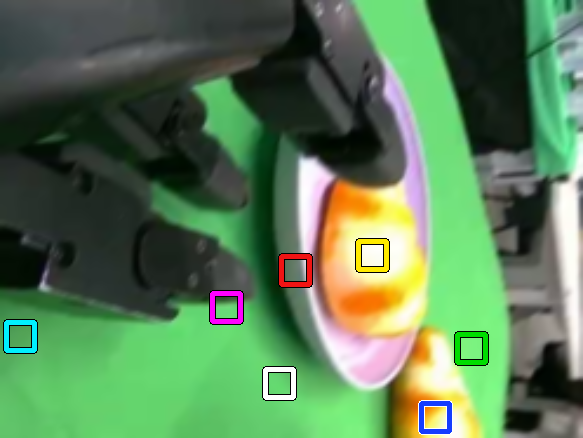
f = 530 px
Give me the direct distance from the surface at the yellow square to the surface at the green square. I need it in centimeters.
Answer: 35.6 cm.
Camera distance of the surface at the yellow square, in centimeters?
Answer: 27.2 cm.
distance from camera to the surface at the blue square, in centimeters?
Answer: 35.1 cm.
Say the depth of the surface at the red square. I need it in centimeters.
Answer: 23.3 cm.
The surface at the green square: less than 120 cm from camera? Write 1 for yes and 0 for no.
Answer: 1
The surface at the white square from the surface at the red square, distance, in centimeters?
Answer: 6.1 cm.
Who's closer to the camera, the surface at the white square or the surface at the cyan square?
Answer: The surface at the cyan square.
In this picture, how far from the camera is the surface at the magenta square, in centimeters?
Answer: 22.5 cm.
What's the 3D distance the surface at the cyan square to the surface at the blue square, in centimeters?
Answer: 28.1 cm.
